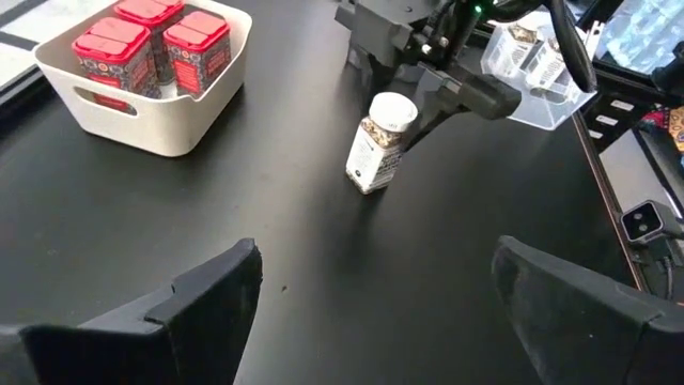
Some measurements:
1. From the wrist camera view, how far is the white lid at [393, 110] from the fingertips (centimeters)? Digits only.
24.0
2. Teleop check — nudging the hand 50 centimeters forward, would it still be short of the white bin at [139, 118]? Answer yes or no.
No.
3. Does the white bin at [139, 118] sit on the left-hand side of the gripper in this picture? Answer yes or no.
Yes.
